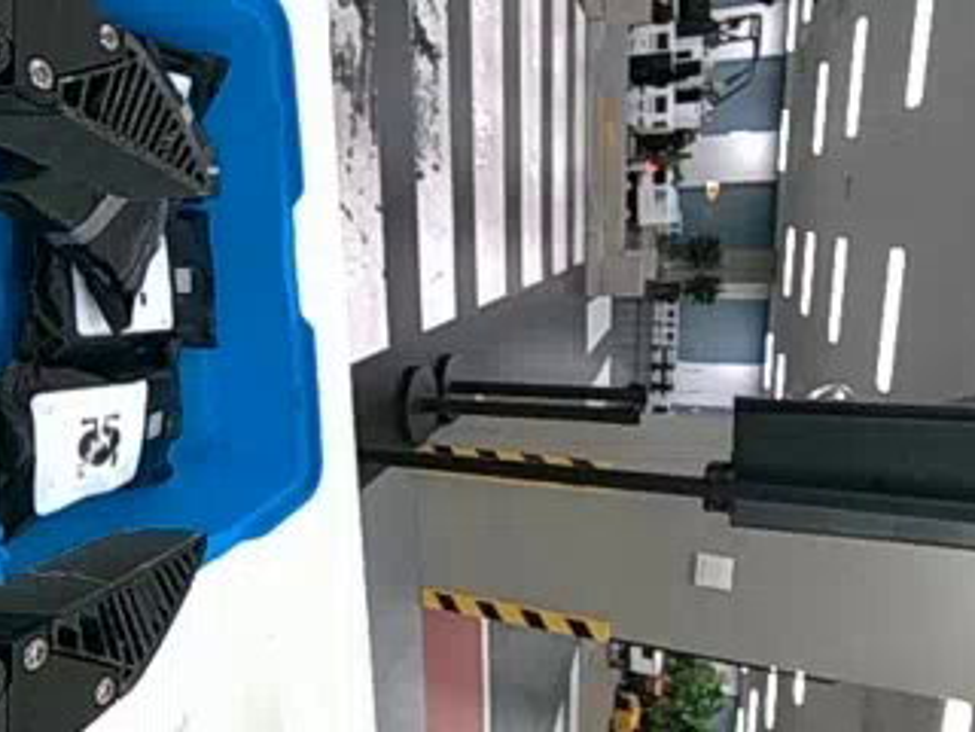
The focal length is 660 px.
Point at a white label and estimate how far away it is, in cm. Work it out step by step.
Position in the image: (89, 419)
Opposite edges: (89, 387), (93, 497)
Size in pixels = √((93 − 89)² + (497 − 387)²) = 110 px
True size ≈ 5.6 cm
Depth = focal length × true size ÷ size in pixels = 660 × 5.6 ÷ 110 = 33.6 cm
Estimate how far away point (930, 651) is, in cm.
214.4
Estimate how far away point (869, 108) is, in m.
6.577
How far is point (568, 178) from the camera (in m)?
5.520
